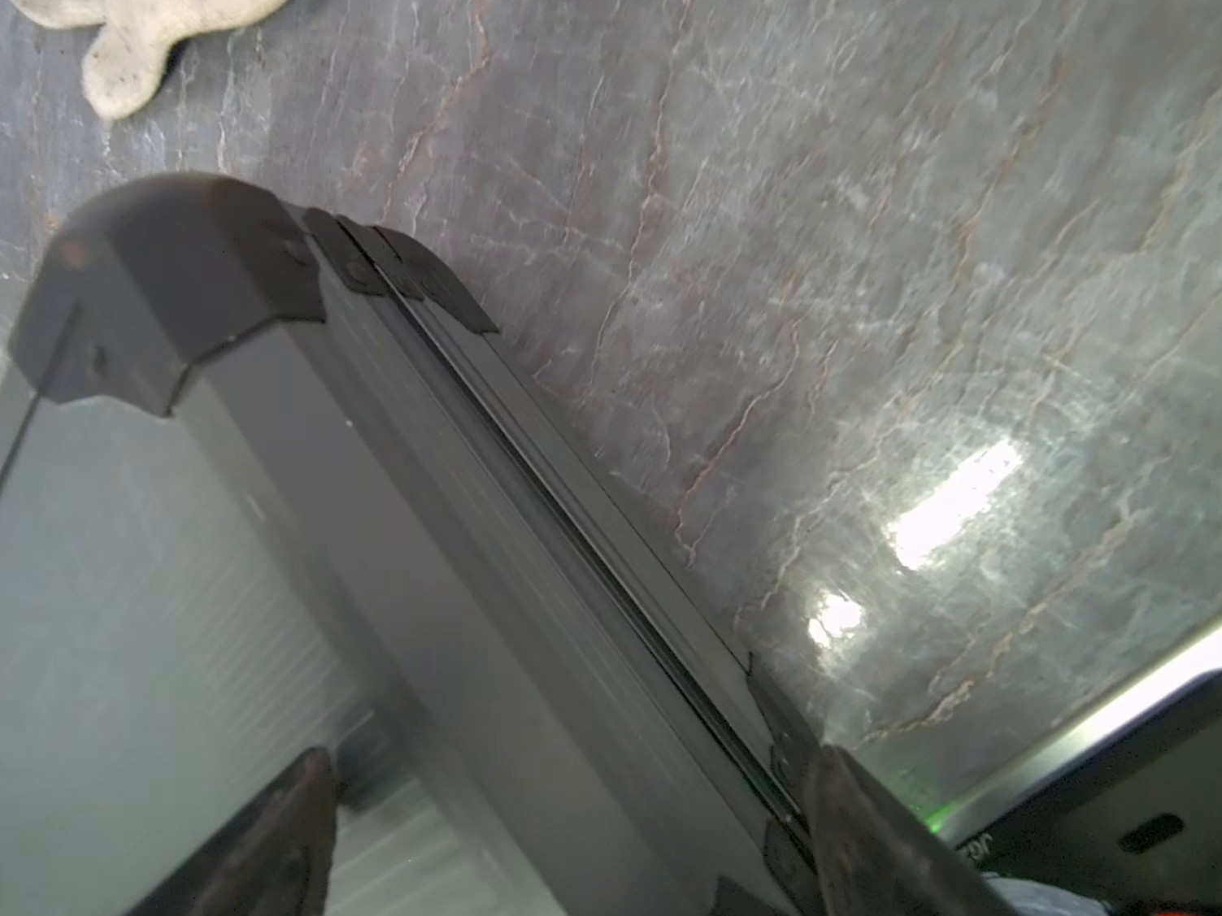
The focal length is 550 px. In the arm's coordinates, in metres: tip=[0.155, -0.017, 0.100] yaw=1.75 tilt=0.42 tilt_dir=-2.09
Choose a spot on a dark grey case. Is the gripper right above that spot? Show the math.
Dark grey case: pixel (286, 534)
Going straight down, the gripper lands at: (573, 783)
Offset right in the image ~ -0.045 m
Offset up in the image ~ 0.042 m
Image right, in the arm's axes = (cos(yaw), sin(yaw)) = (cos(1.75), sin(1.75)) = (-0.178, 0.984)
Image up, in the arm's axes = (-sin(yaw), cos(yaw)) = (-0.984, -0.178)
Move = offset right * image right + offset up * image up = -0.045 * (-0.178, 0.984) + 0.042 * (-0.984, -0.178) = (-0.033, -0.052) m
Goal = tip + move = (0.155, -0.017) + (-0.033, -0.052) = (0.122, -0.069) m
Distance to move = sqrt((-0.033)**2 + (-0.052)**2) = 0.062 m
Lined up (within 0.02 m)? 0.062 >= 0.02, so no
